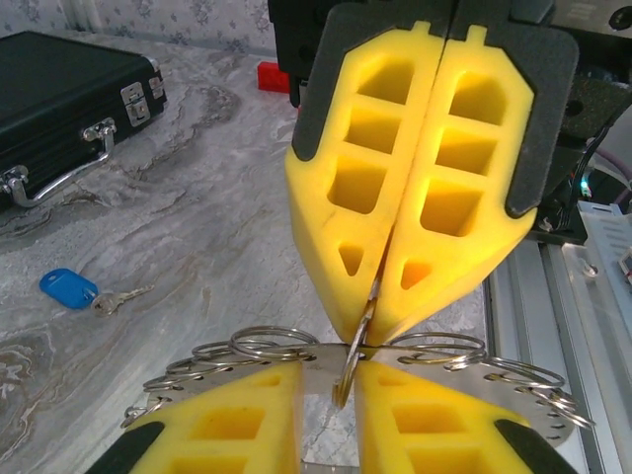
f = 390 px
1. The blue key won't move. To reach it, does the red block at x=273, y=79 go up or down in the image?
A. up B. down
B.
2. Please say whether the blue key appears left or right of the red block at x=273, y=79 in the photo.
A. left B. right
A.
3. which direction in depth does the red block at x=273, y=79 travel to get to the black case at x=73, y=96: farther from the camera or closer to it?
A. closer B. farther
A.
